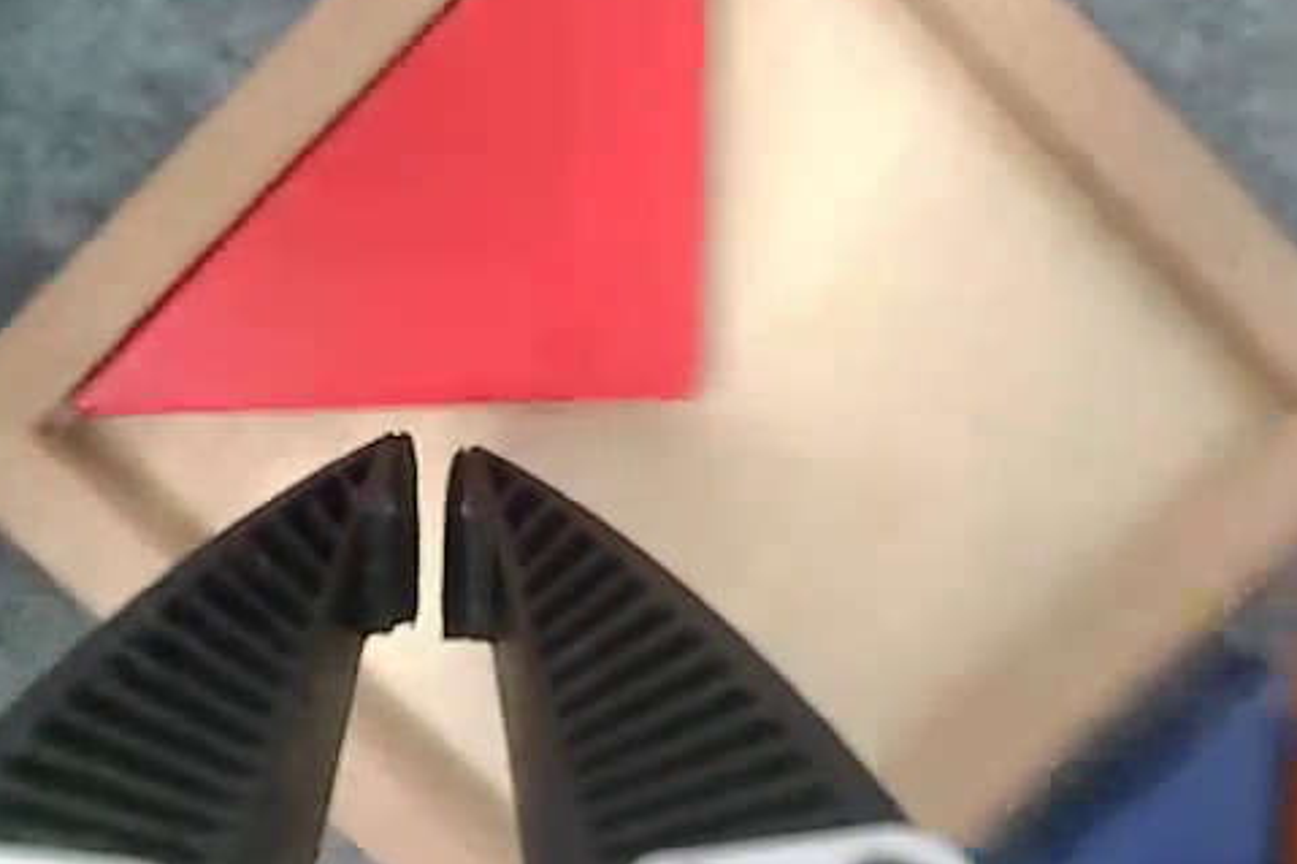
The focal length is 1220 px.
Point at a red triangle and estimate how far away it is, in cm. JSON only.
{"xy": [491, 218], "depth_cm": 13.7}
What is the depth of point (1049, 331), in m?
0.143
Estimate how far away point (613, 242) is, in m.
0.138
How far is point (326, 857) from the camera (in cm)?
14.9
